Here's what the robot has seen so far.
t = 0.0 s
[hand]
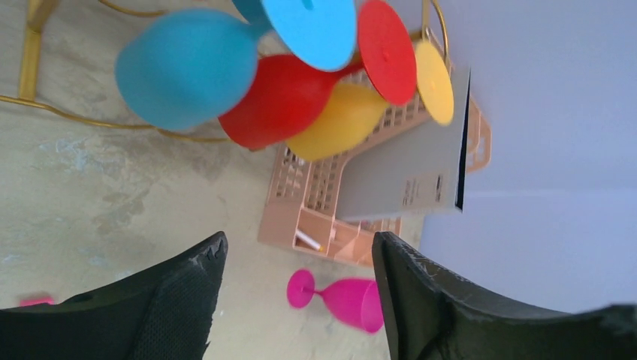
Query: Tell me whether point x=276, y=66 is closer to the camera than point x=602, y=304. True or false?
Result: True
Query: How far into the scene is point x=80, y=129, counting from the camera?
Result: Roughly 36.6 centimeters
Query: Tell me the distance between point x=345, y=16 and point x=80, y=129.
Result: Roughly 34.4 centimeters
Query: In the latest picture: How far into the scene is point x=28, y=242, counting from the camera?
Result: Roughly 32.9 centimeters
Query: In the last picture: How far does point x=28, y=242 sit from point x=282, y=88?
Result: Roughly 31.2 centimeters
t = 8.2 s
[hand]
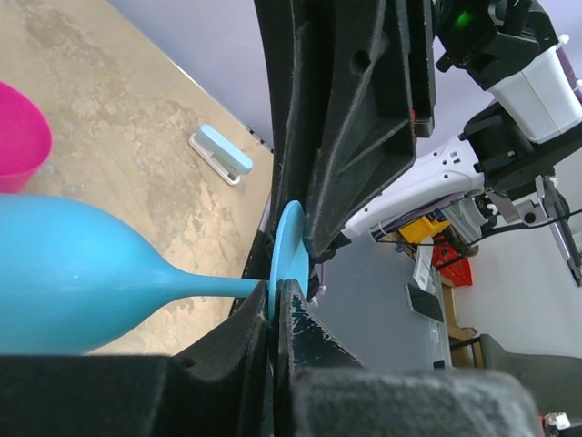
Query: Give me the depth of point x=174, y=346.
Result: Roughly 45.6 centimeters
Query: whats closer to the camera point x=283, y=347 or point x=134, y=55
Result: Point x=283, y=347
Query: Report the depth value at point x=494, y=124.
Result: Roughly 46.9 centimeters
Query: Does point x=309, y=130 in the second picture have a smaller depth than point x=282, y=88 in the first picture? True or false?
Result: True
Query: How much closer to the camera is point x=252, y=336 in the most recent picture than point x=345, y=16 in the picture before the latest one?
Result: 9.5 centimeters
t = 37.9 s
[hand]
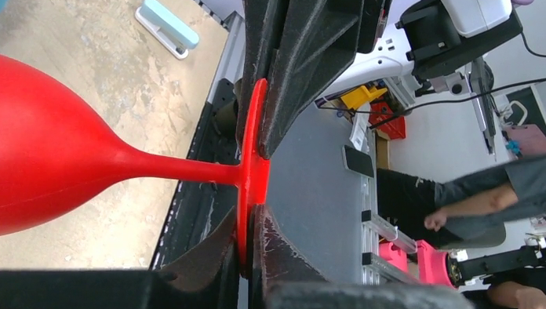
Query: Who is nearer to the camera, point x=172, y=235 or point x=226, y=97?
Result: Point x=172, y=235
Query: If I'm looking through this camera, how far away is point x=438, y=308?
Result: Roughly 3.2 centimeters
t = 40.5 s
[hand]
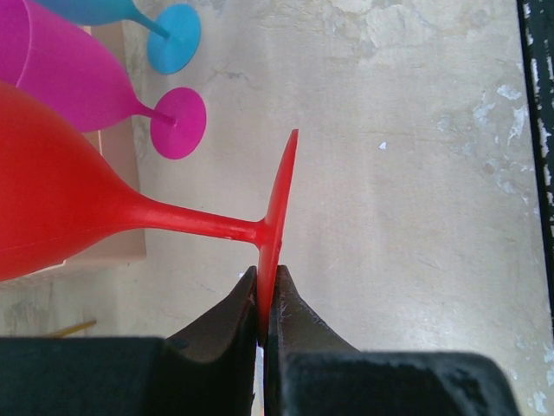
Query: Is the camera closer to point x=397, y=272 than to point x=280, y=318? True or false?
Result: False
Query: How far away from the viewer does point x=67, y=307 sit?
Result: Roughly 45.3 centimeters
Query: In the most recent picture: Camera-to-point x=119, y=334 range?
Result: Roughly 40.7 centimeters
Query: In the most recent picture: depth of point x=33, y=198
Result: Roughly 11.2 centimeters
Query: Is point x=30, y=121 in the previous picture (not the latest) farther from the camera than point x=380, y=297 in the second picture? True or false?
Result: False
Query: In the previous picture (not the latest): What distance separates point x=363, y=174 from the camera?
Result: Roughly 94.4 centimeters
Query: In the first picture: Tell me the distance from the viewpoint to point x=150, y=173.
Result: Roughly 42.2 centimeters
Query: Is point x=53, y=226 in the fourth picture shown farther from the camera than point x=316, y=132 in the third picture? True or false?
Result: False
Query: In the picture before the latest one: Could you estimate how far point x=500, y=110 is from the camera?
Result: Roughly 279.4 centimeters
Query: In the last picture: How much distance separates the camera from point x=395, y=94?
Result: Roughly 28.2 centimeters
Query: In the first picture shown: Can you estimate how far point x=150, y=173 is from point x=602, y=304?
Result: Roughly 96.8 centimeters
